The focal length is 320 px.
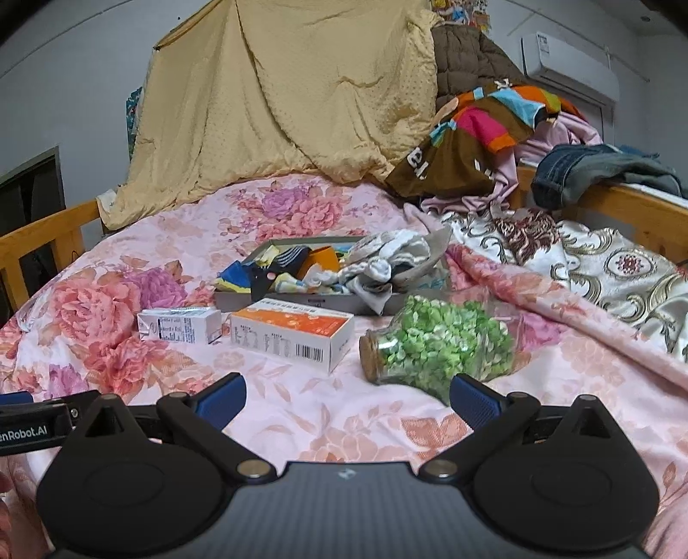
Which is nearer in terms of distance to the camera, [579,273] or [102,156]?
[579,273]

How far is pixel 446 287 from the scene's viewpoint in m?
0.417

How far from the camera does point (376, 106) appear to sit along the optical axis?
1.009 meters

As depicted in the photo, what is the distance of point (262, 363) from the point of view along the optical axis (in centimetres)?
32.5

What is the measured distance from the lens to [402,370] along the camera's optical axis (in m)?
0.303

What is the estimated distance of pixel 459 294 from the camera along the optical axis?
36.3 cm

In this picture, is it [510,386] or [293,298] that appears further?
[293,298]

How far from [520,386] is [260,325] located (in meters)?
0.281

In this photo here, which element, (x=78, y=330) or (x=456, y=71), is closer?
(x=78, y=330)

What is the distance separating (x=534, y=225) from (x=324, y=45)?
1.129m

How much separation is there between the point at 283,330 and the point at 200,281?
0.886ft

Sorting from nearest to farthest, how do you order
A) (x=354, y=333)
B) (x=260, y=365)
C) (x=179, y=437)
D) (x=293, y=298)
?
(x=179, y=437)
(x=260, y=365)
(x=354, y=333)
(x=293, y=298)

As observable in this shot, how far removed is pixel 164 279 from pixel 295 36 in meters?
1.177

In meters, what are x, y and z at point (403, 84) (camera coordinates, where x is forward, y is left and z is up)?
(0.845, -0.174, 0.685)

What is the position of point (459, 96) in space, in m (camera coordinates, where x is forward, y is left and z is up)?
(0.786, -0.337, 0.617)

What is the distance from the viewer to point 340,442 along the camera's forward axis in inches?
9.43

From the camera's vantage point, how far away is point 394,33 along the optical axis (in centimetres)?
93.4

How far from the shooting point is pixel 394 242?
401 mm

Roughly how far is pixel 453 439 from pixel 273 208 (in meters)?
0.759

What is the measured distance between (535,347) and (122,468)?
0.373 meters

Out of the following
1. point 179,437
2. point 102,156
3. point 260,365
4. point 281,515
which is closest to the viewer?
point 281,515

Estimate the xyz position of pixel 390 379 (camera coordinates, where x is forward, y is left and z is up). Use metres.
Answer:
(0.306, -0.041, -0.080)

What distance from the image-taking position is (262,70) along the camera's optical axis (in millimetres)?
963
